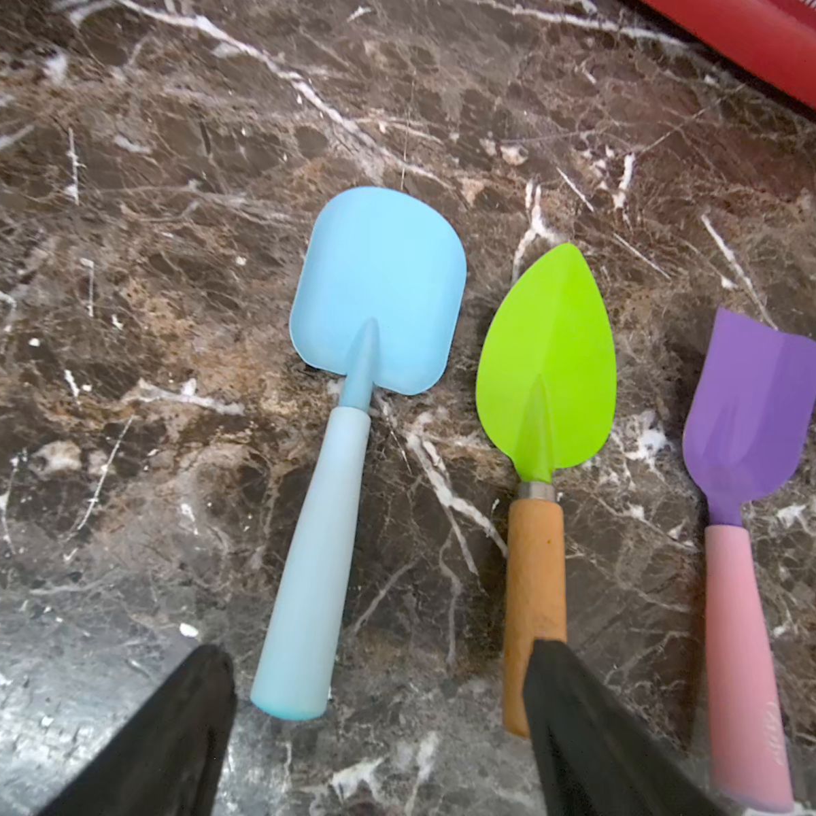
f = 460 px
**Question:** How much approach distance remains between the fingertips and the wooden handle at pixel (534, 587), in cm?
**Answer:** 6.7 centimeters.

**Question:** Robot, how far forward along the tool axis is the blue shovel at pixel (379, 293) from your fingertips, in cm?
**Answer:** 14.0 centimeters.

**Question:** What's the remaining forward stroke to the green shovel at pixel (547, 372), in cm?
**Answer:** 14.3 centimeters.

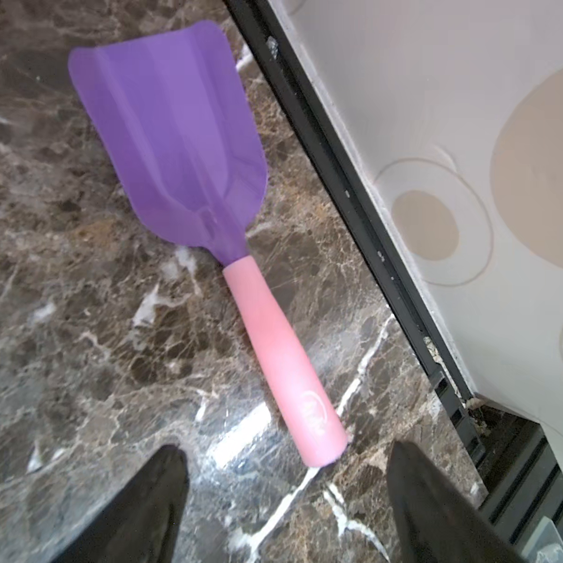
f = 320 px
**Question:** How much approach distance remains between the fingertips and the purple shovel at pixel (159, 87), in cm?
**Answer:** 9.1 centimeters.

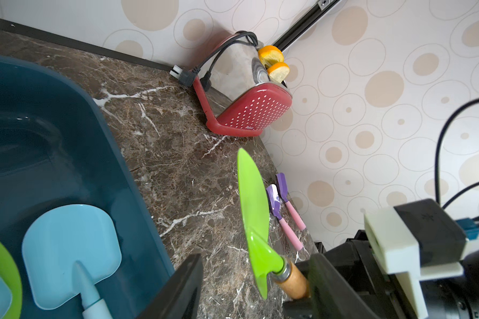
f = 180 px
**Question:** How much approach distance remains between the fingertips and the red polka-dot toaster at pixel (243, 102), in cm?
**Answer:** 37.1 centimeters.

